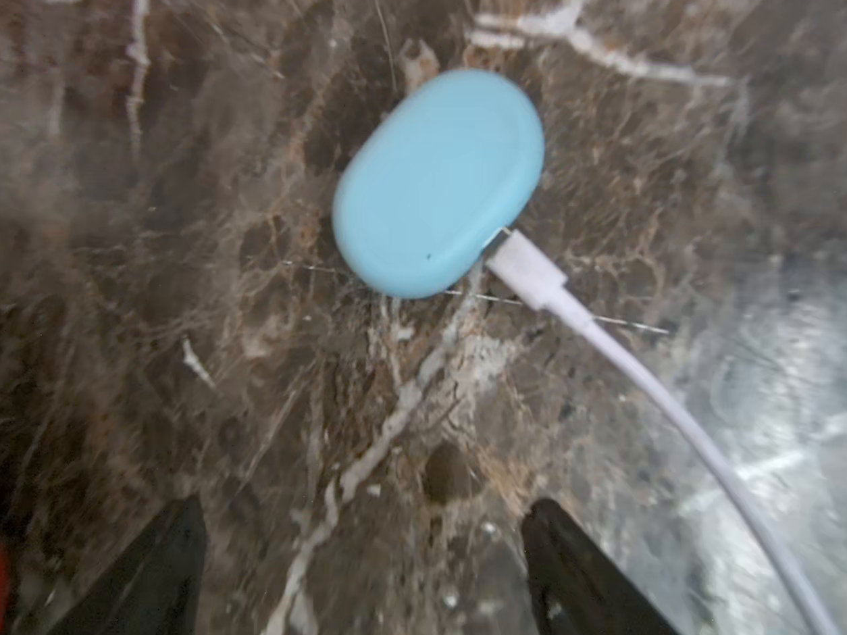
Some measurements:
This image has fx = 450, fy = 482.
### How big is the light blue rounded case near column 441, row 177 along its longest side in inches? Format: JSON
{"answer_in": 2.3}

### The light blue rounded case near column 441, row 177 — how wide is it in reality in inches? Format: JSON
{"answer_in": 1.5}

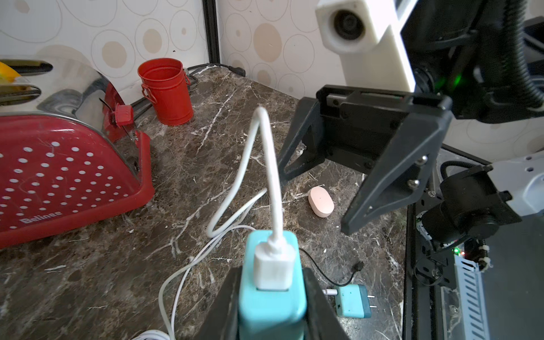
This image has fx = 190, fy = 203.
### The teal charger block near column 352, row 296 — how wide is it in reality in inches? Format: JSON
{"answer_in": 2.0}

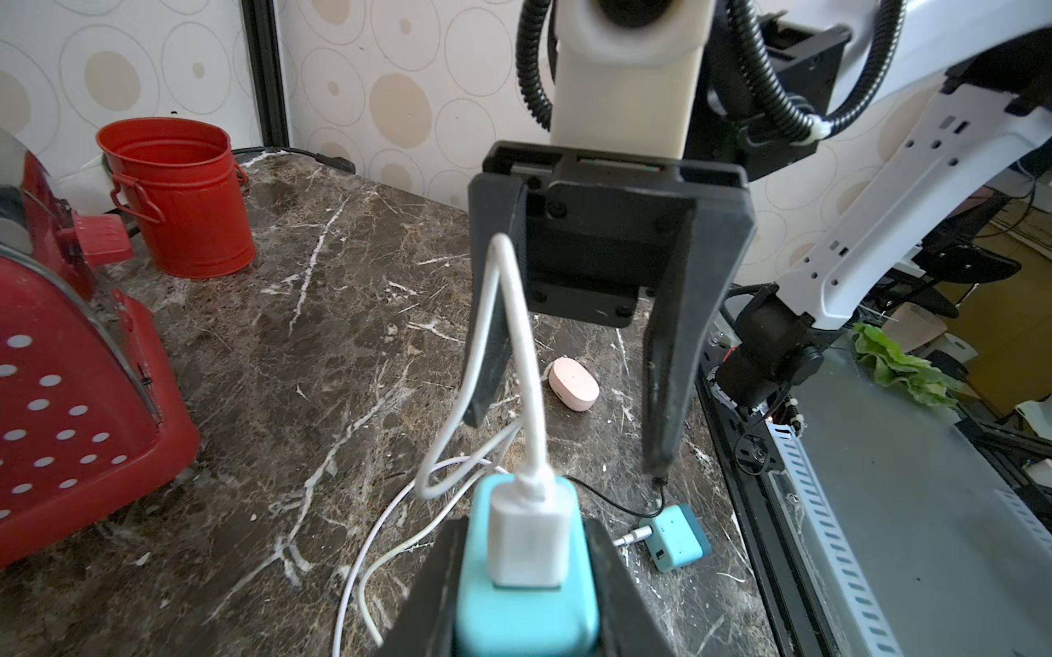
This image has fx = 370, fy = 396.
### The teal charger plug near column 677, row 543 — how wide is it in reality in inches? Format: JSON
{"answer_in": 2.0}

